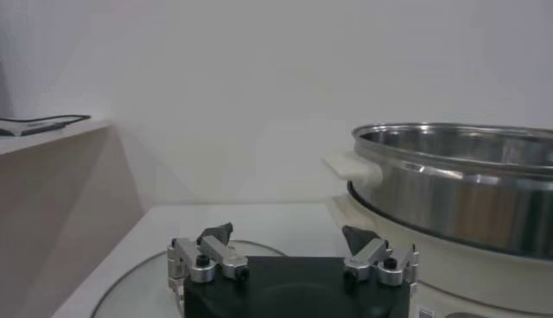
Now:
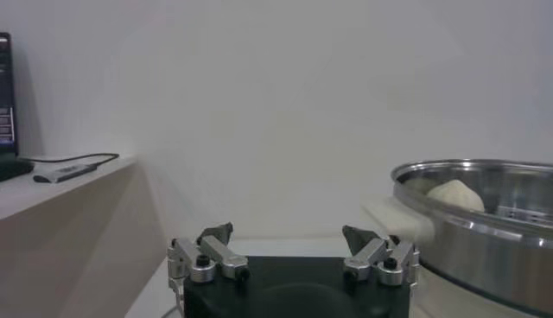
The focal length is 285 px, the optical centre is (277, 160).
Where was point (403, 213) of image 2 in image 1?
[362, 163]
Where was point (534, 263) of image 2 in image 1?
[471, 199]
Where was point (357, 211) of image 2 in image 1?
[331, 178]
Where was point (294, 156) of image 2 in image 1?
[270, 123]
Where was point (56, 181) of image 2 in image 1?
[20, 134]
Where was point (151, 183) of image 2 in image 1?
[126, 148]
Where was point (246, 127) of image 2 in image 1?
[222, 92]
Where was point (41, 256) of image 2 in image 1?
[13, 221]
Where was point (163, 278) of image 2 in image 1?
[136, 238]
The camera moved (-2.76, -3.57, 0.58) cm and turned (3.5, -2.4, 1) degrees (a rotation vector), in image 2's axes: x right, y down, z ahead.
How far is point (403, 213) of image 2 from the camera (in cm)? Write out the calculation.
Match in image 1: (362, 163)
Lens distortion: small
Corrected for the turn = (362, 163) rotated by (-3.5, 2.4, -1) degrees = (376, 179)
Shift in y = 179 - 213 = -34 px
Pixels from centre = 179 - 160 = 19 px
Depth = (focal length × move down - pixels from centre × move ahead) / shift = (285 × (-3.57) - 19 × 0.58) / (-34) = (-1017.45 - 11.02) / (-34) = -1028.47 / (-34) = 30.2 cm
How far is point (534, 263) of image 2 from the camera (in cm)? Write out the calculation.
Match in image 1: (471, 199)
Lens distortion: small
Corrected for the turn = (471, 199) rotated by (-3.5, 2.4, -1) degrees = (492, 215)
Shift in y = 215 - 263 = -48 px
Pixels from centre = 215 - 160 = 55 px
Depth = (focal length × move down - pixels from centre × move ahead) / shift = (285 × (-3.57) - 55 × 0.58) / (-48) = (-1017.45 - 31.9) / (-48) = -1049.35 / (-48) = 21.9 cm
